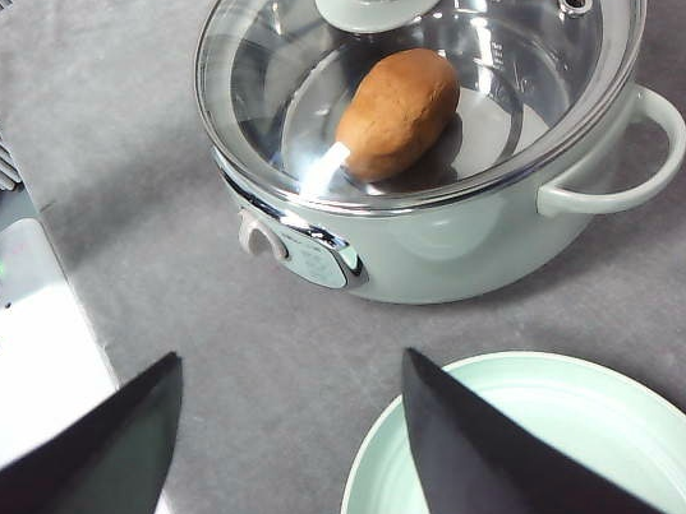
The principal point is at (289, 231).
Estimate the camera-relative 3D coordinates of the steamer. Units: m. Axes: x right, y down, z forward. [0.086, -0.068, 0.347]
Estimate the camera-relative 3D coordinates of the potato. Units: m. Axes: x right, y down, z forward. [0.063, -0.070, 0.338]
